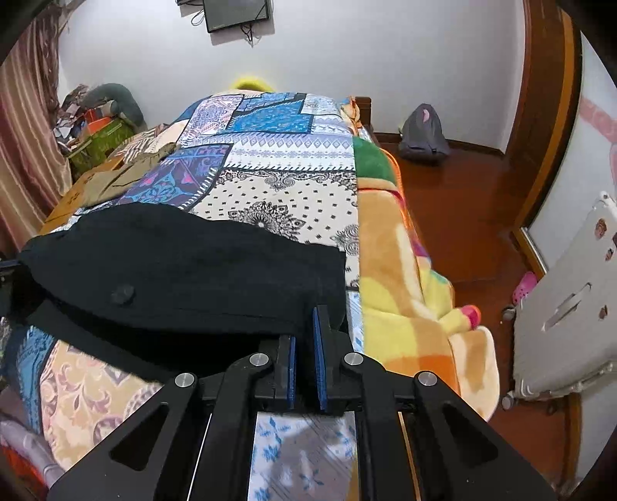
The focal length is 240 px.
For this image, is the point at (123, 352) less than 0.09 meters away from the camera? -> no
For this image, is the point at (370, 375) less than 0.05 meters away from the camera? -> no
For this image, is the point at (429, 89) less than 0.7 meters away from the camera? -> no
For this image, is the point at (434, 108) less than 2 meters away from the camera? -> yes
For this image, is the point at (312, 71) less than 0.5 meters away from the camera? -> no
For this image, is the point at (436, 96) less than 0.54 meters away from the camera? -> no
